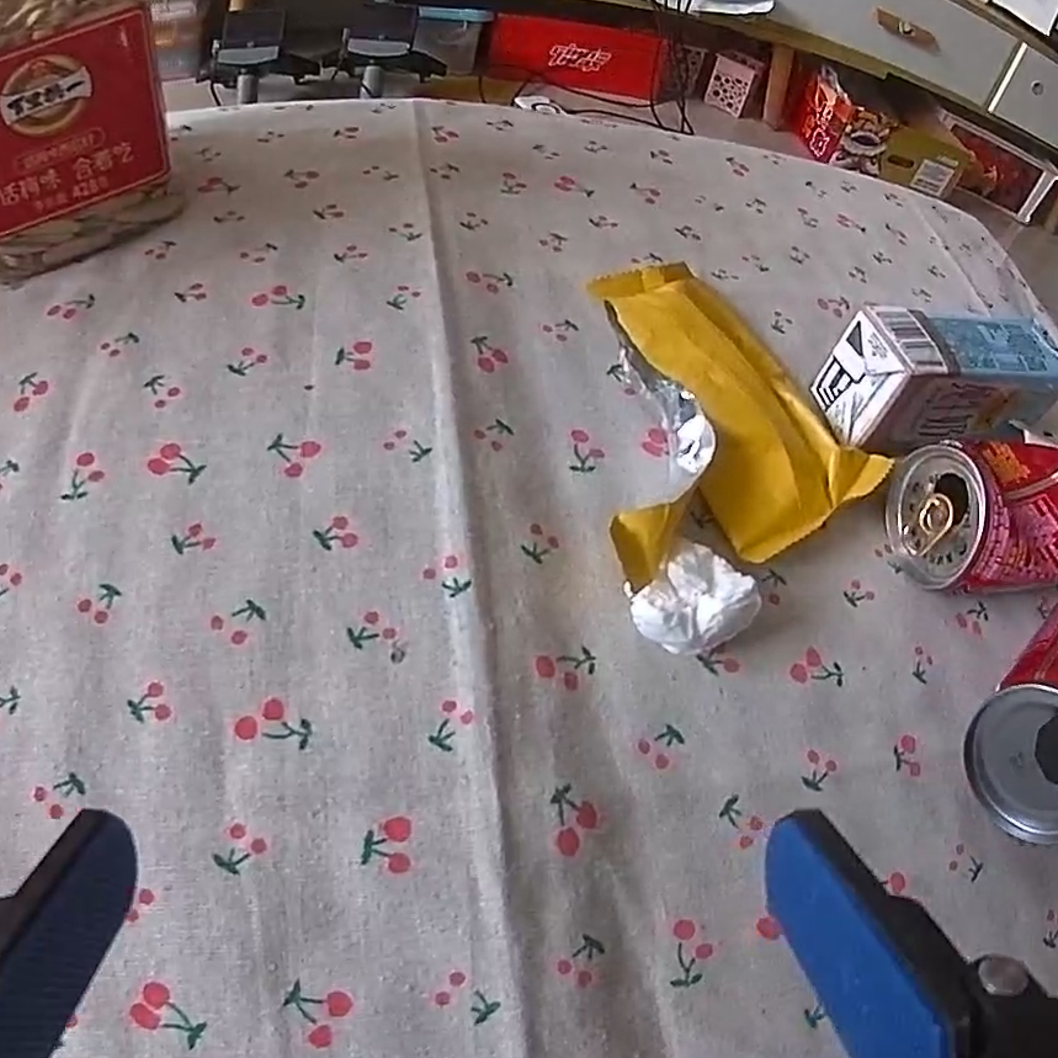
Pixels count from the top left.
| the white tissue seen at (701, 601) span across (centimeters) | 2.6 |
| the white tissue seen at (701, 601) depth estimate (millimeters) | 186 |
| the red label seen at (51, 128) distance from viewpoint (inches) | 7.8 |
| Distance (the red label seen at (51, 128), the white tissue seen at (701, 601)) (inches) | 10.3 |
